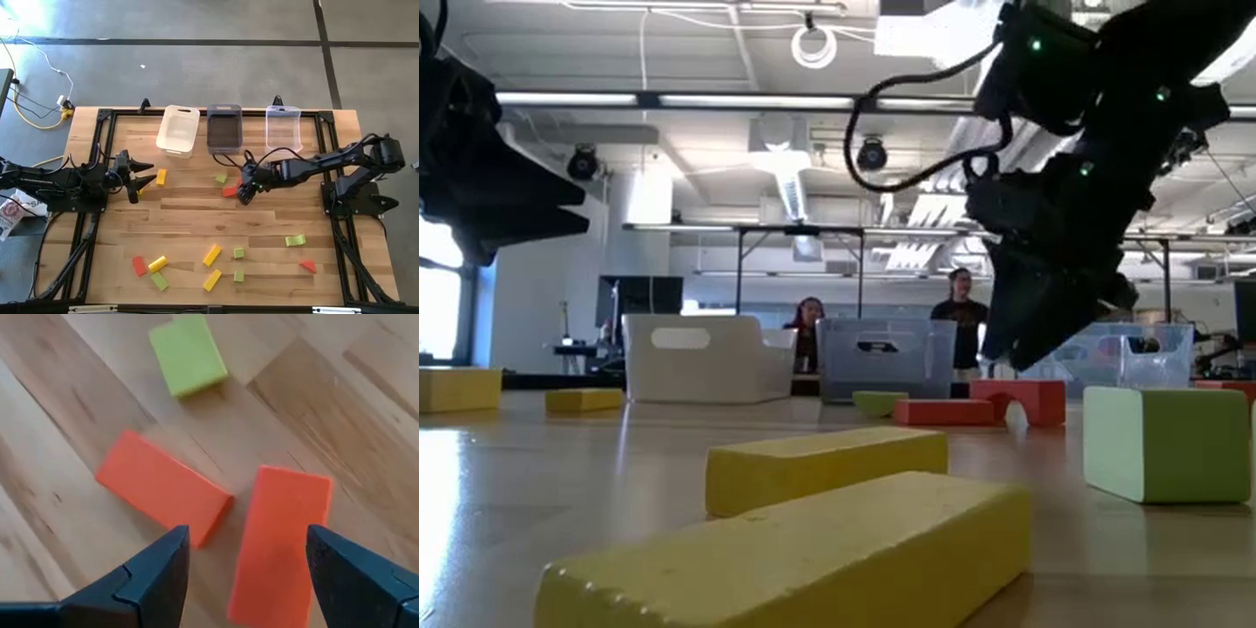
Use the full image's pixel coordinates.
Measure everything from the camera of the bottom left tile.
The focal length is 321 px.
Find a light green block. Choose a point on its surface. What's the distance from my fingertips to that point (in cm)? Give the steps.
Where the fingertips would meet: at (253, 539), depth: about 10.9 cm
Light green block: at (188, 354), depth: about 14.9 cm
Ahead = object depth - fingertip depth = 14.9 - 10.9 = 4.0 cm
Right of the fingertips: about -2.6 cm
Down from the fingertips: about -8.0 cm
Total distance = sqrt(ahead^2 + right^2 + down^2) = sqrt(4.0^2 + (-2.6)^2 + (-8.0)^2) = 9.3 cm
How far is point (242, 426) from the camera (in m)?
0.15
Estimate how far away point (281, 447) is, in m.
0.15
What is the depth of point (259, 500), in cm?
12.2
